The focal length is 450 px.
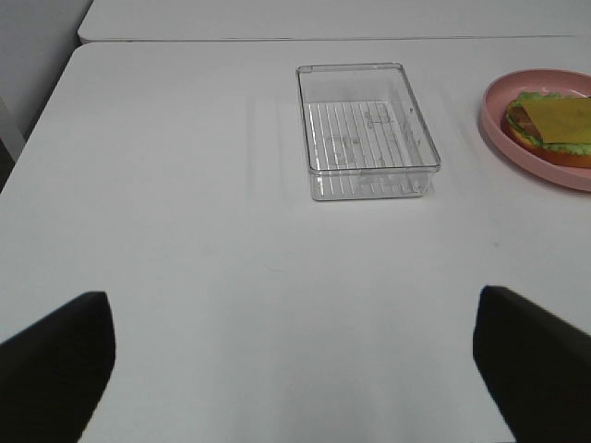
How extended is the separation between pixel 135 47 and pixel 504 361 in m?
0.687

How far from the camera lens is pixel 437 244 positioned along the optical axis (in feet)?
1.462

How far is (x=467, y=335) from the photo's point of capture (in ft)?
1.247

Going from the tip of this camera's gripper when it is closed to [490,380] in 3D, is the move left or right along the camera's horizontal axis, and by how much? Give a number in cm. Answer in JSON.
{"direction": "right", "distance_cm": 4.9}

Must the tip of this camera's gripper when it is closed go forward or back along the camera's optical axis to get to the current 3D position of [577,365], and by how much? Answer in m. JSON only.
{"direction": "back", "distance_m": 0.038}

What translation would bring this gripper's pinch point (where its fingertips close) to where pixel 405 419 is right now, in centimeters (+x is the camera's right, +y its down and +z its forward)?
(8.2, 12.7, 21.4)

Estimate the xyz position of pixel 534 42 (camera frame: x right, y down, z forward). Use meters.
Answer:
(0.365, -0.241, 0.699)

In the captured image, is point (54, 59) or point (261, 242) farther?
point (54, 59)

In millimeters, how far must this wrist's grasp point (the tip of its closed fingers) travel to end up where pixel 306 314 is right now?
279

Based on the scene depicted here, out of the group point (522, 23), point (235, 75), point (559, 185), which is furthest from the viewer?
point (522, 23)

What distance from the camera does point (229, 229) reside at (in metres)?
0.454

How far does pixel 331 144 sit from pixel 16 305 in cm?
35.6

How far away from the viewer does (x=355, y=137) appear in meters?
0.553

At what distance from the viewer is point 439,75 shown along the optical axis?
0.641 metres

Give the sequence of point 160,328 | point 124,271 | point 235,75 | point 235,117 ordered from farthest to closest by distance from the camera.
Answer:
point 235,75 → point 235,117 → point 124,271 → point 160,328

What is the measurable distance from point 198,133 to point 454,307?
0.344m

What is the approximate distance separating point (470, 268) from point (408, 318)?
0.085 meters

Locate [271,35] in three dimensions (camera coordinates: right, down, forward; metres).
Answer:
(-0.035, -0.256, 0.705)

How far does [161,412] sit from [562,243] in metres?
0.393

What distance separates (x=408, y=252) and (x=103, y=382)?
36.0cm

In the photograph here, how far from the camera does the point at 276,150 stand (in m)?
0.533

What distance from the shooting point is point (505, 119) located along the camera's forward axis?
21.50 inches

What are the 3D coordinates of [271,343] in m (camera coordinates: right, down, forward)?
(-0.018, 0.116, 0.373)

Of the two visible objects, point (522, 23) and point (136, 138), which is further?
point (522, 23)

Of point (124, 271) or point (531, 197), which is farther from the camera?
point (531, 197)

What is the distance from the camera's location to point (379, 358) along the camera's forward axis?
1.199ft

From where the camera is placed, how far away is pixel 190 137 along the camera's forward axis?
1.785 ft
